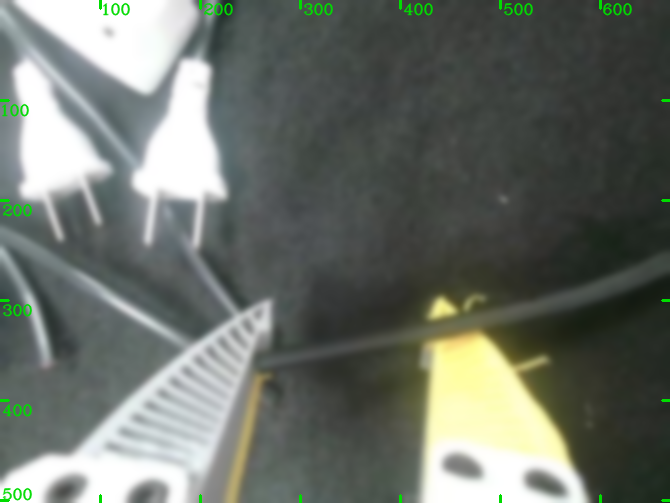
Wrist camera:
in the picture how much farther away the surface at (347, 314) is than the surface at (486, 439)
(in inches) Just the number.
1.9
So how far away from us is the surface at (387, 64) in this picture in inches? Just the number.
5.1
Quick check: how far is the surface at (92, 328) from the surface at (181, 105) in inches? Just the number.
2.9
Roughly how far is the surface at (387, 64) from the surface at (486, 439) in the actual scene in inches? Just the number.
3.8
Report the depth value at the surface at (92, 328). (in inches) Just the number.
5.8
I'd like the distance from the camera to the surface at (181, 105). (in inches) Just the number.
5.1
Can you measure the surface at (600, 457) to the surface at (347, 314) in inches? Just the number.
2.8
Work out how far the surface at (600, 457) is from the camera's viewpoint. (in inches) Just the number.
4.6
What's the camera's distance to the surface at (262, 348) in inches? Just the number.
4.5
